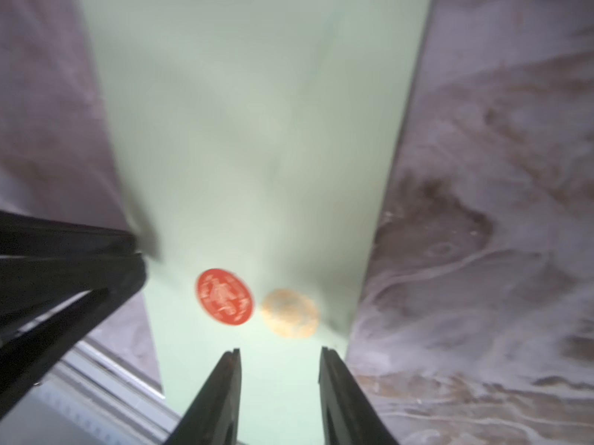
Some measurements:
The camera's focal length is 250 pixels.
The picture puts the spot at x=511, y=116 at a depth of 2.8 inches.
From the lens, the spot at x=116, y=93 is about 3.6 inches away.
The segment joining the spot at x=220, y=299 and the spot at x=511, y=116 has a length of 4.9 inches.
The estimated depth of the spot at x=513, y=139 from the camera is 2.9 inches.
The spot at x=314, y=91 lies at roughly 3.1 inches from the camera.
